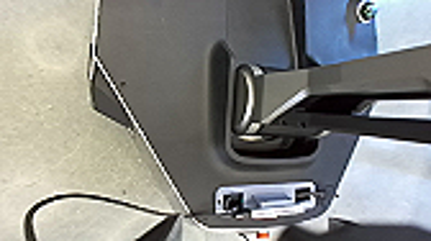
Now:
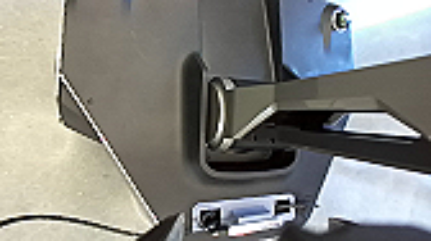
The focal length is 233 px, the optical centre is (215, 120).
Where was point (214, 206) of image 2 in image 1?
[237, 190]
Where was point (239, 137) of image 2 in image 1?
[268, 121]
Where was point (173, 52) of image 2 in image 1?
[201, 39]
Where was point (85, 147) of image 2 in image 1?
[109, 133]
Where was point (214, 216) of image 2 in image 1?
[236, 200]
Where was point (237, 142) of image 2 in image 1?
[264, 127]
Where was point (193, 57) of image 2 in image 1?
[221, 45]
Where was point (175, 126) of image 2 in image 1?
[202, 112]
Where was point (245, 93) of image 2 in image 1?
[274, 79]
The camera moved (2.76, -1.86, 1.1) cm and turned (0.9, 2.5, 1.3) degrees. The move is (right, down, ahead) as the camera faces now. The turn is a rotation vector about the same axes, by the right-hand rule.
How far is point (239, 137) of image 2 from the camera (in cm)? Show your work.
Match in image 1: (268, 121)
Lens distortion: small
Corrected for the turn = (268, 121) rotated by (-0.9, -2.5, -1.3) degrees = (257, 124)
Disparity in x = 257 - 239 = 18 px
Pixels from centre = 257 - 215 = 42 px
Depth = (focal length * move right - pixels from centre * move ahead) / disparity = (233 * 2.76 - 42 * 1.1) / 18 = (643.08 - 46.2) / 18 = 596.88 / 18 = 33.2 cm
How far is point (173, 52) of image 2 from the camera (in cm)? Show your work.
Match in image 1: (201, 39)
Lens distortion: small
Corrected for the turn = (201, 39) rotated by (-0.9, -2.5, -1.3) degrees = (189, 43)
Disparity in x = 189 - 173 = 16 px
Pixels from centre = 189 - 215 = -26 px
Depth = (focal length * move right - pixels from centre * move ahead) / disparity = (233 * 2.76 - (-26) * 1.1) / 16 = (643.08 - (-28.6)) / 16 = 671.68 / 16 = 42.0 cm
